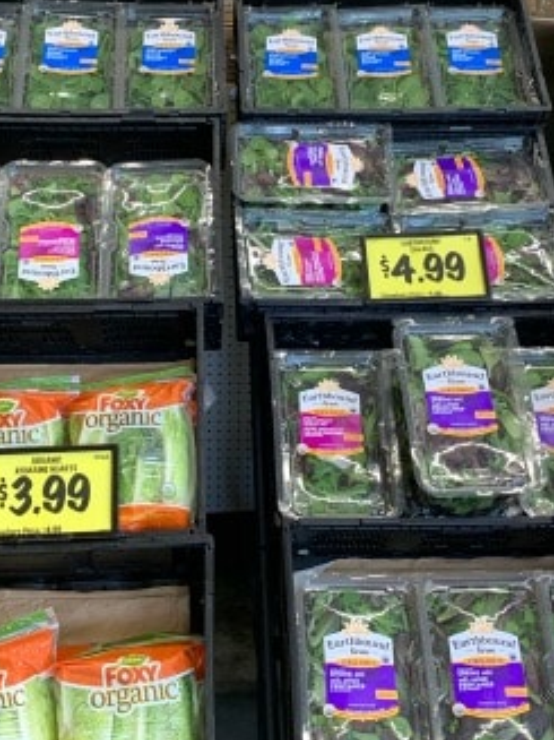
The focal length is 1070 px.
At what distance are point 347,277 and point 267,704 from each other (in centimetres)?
90

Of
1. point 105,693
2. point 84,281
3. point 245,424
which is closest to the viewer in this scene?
point 105,693

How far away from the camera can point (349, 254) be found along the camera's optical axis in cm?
237

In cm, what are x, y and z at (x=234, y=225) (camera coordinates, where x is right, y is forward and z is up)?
(-10, 242, 33)

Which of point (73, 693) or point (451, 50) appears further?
point (451, 50)

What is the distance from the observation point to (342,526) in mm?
2007

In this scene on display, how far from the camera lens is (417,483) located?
203 cm

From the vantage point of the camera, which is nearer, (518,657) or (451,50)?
(518,657)

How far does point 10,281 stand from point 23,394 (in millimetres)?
274

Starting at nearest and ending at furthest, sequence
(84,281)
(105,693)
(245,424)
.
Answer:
1. (105,693)
2. (84,281)
3. (245,424)

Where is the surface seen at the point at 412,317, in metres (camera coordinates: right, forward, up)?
(0.28, 2.26, 0.11)

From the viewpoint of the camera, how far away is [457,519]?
201cm

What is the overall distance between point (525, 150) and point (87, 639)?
1495 mm

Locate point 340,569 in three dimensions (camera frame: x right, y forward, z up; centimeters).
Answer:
(12, 209, -38)

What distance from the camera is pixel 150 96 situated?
8.18ft

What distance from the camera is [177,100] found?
2489 mm

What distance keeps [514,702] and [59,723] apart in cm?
78

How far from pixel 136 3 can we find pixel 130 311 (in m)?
0.98

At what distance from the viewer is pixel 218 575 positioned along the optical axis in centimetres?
307

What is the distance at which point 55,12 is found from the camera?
261 centimetres

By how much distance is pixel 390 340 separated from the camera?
7.59 ft

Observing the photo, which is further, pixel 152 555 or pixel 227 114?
pixel 227 114

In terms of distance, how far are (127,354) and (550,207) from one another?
101 centimetres
